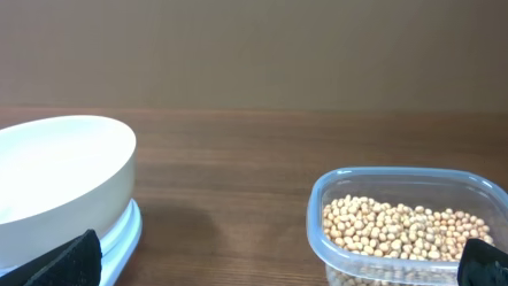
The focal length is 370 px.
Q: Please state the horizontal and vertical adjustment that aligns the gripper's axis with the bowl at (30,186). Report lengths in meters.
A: It's 0.247 m left and 0.139 m down in the gripper's frame.
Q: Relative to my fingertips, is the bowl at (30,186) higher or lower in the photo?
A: In the photo, the bowl at (30,186) appears higher than the fingertips.
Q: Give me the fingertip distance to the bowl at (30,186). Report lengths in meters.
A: 0.364 m from the fingertips.
